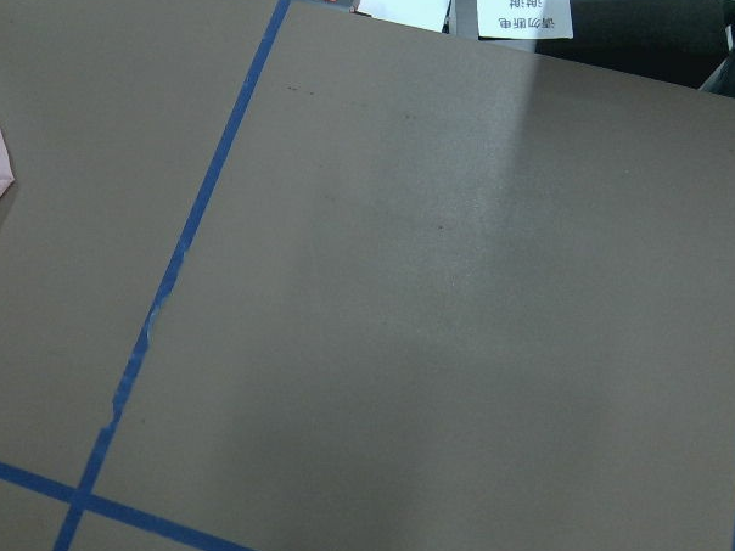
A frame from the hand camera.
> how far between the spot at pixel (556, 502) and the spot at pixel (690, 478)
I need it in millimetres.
86 millimetres
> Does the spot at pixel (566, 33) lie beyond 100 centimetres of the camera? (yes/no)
no
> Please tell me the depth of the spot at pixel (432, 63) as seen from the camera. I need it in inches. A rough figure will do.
17 inches
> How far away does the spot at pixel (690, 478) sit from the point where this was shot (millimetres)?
356 millimetres
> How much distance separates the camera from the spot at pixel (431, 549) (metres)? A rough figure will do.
0.35 metres
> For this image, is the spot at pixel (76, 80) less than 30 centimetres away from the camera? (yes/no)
no
